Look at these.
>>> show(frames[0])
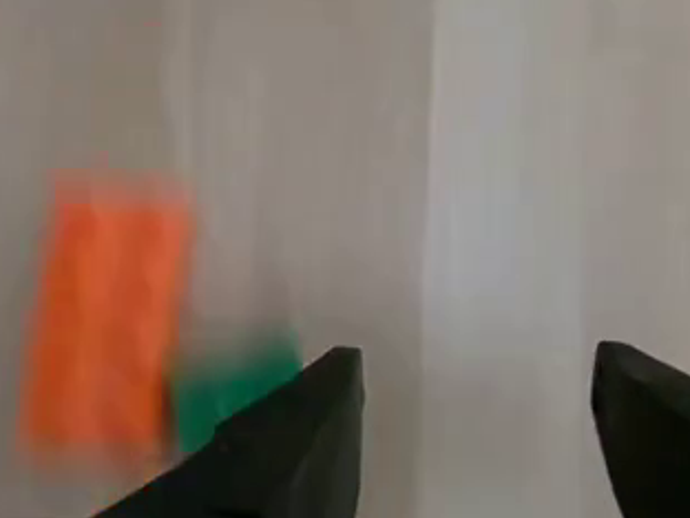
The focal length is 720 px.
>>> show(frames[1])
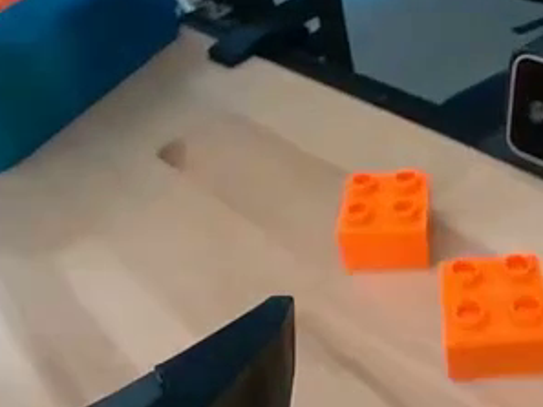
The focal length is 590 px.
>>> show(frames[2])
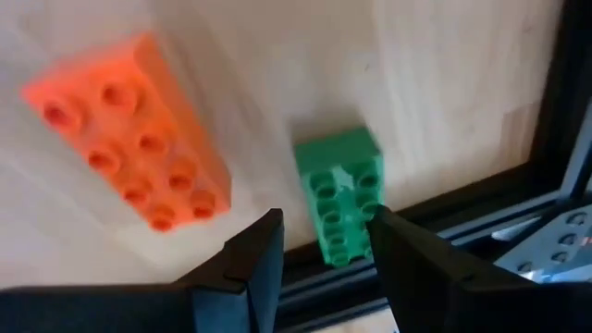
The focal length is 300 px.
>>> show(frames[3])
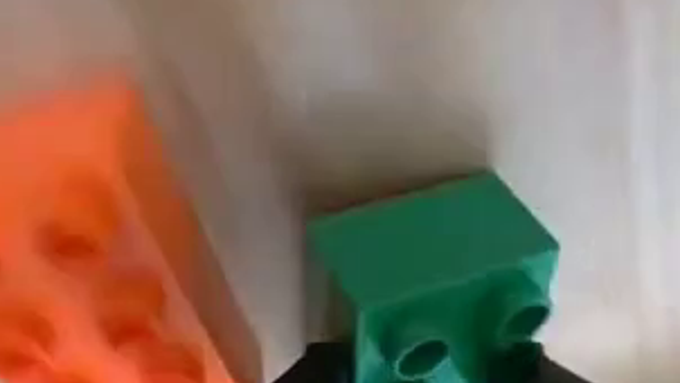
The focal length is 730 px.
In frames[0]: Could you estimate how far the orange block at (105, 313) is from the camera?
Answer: ~17.5 cm
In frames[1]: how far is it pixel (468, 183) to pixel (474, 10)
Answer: ~203.8 cm
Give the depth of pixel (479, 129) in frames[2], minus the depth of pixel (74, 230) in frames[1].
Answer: -15.3 cm
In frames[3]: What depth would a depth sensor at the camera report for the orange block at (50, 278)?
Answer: ~9.0 cm
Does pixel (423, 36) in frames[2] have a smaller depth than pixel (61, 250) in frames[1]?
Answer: yep
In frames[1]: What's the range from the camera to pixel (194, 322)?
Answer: ~21.9 cm
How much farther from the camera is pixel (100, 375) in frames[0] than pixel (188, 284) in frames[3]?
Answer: 7.5 cm
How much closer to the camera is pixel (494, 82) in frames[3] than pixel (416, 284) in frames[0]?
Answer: 9.7 cm
